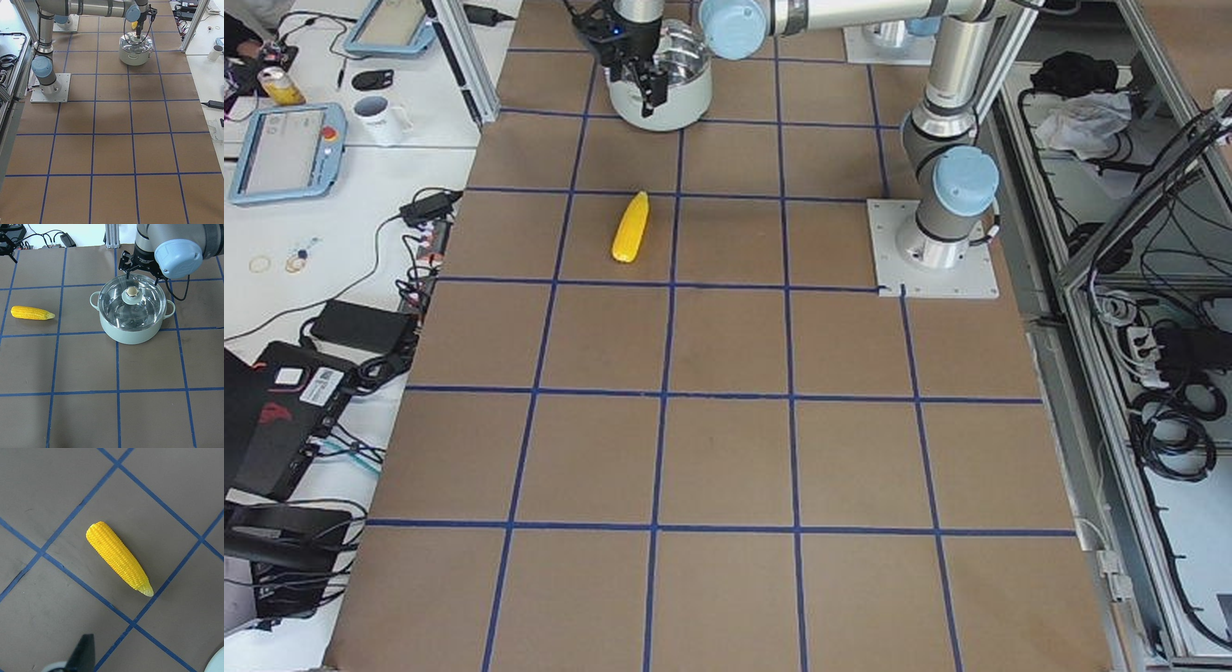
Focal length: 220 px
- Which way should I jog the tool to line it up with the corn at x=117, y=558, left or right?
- Left.
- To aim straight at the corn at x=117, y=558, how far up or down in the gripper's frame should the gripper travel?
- Up: 3.6 cm.
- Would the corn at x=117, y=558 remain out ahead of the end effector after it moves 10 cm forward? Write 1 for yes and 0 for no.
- 1
